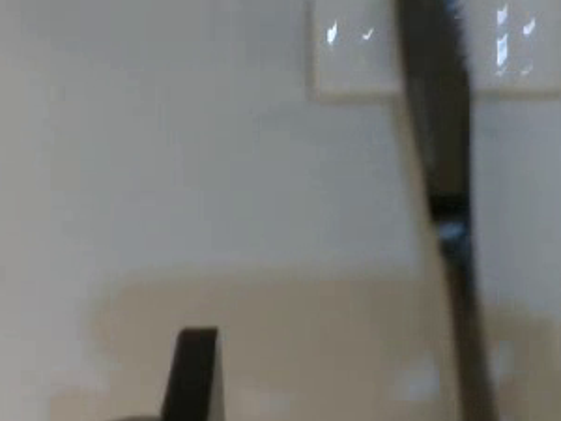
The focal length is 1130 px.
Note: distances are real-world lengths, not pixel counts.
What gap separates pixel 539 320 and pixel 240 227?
0.284ft

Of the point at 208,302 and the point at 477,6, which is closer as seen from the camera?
the point at 477,6

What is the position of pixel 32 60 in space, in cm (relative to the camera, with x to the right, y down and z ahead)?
(-7.4, -4.5, 33.6)

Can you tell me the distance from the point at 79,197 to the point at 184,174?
0.108ft

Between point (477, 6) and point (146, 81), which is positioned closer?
point (477, 6)

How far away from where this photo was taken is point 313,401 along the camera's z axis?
322 mm

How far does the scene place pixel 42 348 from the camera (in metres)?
0.338

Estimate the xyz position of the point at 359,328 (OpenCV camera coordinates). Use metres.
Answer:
(0.022, 0.033, 0.319)

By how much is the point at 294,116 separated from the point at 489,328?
3.13 inches

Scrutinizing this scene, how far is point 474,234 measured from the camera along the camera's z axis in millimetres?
307

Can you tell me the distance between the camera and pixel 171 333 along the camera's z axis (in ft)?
1.081

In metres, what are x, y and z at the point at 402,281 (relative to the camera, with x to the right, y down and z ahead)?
(0.034, 0.020, 0.316)

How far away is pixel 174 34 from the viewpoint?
1.073 ft

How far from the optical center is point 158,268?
0.330 m

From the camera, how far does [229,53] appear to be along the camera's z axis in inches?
12.76

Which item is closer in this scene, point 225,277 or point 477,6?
point 477,6

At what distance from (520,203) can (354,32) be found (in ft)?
0.212

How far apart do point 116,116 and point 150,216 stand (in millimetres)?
31

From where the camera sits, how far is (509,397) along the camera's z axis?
311mm

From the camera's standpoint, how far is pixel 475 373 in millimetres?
308

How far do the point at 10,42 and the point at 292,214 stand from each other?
101mm
